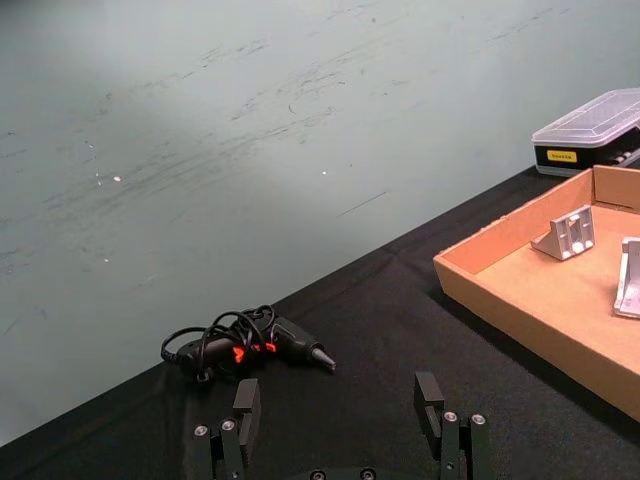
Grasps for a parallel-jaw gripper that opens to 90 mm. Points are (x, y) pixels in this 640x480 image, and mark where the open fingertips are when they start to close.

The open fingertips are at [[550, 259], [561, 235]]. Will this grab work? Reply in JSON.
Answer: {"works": true}

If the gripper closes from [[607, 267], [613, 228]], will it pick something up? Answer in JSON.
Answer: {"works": false, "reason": "slips"}

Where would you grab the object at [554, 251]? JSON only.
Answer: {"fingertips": [[534, 228], [589, 260]]}

